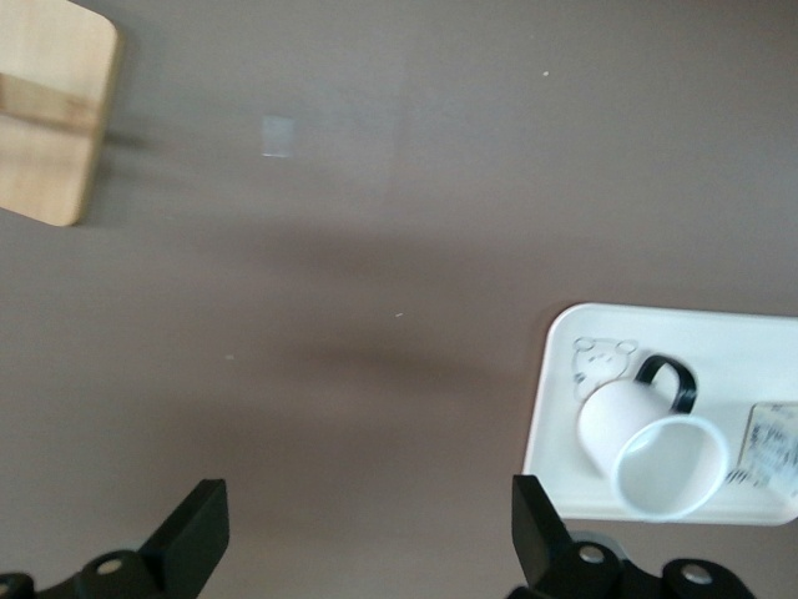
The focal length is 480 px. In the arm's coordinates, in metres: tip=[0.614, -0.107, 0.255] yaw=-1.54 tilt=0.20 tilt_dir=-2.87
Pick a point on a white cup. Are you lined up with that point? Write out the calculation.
White cup: pixel (663, 456)
Going straight down, the gripper lands at: (375, 291)
Error right in the image ≈ 0.258 m
Error up in the image ≈ -0.156 m
Image right, in the arm's axes = (cos(yaw), sin(yaw)) = (cos(-1.54), sin(-1.54)) = (0.031, -1.000)
Image up, in the arm's axes = (-sin(yaw), cos(yaw)) = (1.000, 0.031)
Move = error right × image right + error up × image up = 0.258 × (0.031, -1.000) + (-0.156) × (1.000, 0.031) = (-0.148, -0.263) m
Goal = tip + move = (0.614, -0.107) + (-0.148, -0.263) = (0.466, -0.370) m
Length of the move = √((-0.148)² + (-0.263)²) = 0.302 m
Lined up (within 0.02 m)? 0.302 ≥ 0.02, so no
